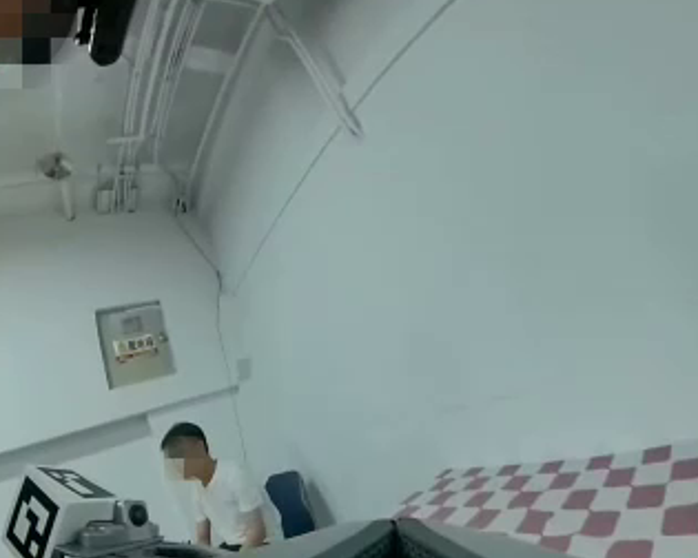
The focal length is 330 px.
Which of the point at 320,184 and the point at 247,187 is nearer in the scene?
the point at 320,184

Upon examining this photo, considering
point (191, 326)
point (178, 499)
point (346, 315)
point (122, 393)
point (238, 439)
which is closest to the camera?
point (346, 315)

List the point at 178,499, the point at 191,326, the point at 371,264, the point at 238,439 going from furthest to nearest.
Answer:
1. the point at 191,326
2. the point at 238,439
3. the point at 178,499
4. the point at 371,264

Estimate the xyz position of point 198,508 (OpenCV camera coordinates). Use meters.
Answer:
(-0.840, 1.150, 1.447)

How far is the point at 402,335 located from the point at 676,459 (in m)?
0.88

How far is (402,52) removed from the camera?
43.12 inches

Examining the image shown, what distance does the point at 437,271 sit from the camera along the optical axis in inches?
40.14

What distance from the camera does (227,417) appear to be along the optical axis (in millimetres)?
2223

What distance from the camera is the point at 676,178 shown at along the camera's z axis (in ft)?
1.66

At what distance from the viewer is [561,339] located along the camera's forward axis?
71.3 centimetres

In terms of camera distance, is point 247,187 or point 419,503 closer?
point 419,503

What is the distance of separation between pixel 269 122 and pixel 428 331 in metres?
1.46

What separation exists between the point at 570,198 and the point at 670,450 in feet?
2.06

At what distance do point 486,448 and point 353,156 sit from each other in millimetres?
1156

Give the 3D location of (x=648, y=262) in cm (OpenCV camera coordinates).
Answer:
(62.9, -6.8, 55.8)

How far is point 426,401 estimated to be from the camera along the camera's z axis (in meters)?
1.07

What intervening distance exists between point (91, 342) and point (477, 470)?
2418mm

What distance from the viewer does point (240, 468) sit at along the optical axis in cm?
144.7

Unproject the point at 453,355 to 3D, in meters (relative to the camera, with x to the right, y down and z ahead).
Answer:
(0.321, 0.231, 0.977)

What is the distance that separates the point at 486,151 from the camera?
87.3cm

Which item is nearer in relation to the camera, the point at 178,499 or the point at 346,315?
the point at 346,315

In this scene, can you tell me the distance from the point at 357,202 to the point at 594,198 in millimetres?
832

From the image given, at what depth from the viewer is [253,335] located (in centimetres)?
219.1
